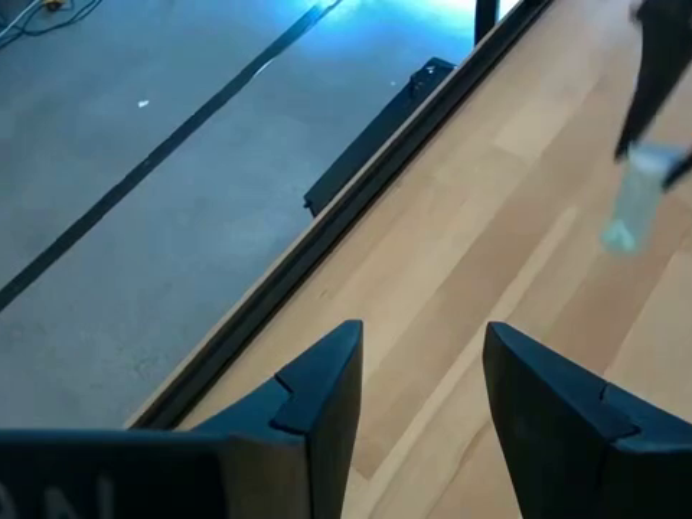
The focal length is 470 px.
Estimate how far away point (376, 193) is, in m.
0.446
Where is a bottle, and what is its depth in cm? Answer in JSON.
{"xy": [653, 159], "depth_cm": 25.0}
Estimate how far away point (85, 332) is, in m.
1.411
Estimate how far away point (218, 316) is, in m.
1.377
